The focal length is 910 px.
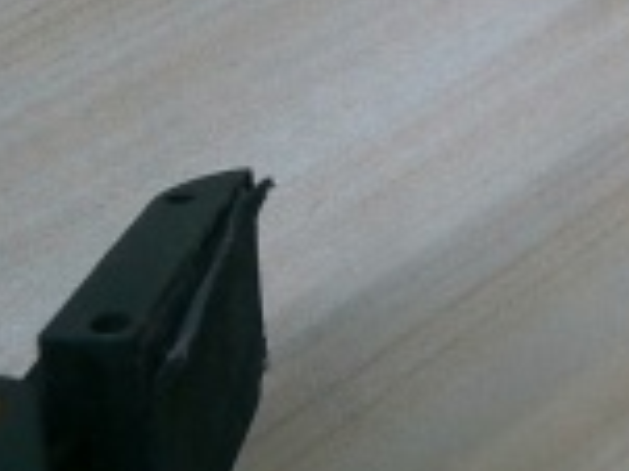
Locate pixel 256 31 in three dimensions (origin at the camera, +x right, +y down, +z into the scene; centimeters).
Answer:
(-0.9, -3.2, 14.0)

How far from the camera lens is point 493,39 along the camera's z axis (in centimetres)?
13.9

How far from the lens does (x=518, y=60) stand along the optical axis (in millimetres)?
138

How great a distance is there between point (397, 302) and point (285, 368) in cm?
1.8

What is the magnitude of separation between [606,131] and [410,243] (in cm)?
3.6

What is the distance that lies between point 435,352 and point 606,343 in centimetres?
2.5

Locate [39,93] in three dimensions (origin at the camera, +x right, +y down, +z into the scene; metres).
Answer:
(-0.040, -0.021, 0.138)

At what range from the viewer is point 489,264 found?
0.129 meters

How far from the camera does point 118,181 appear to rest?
134mm

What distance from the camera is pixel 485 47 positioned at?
139 mm

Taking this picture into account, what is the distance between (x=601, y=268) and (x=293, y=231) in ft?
0.148

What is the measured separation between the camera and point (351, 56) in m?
0.139

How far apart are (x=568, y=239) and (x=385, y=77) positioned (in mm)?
37

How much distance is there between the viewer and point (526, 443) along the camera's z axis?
122 mm

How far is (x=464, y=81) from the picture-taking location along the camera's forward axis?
0.137m

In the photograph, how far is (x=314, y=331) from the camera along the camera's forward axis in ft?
0.418

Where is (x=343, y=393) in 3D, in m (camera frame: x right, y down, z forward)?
(0.004, 0.021, 0.125)

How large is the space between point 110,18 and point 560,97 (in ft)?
0.230
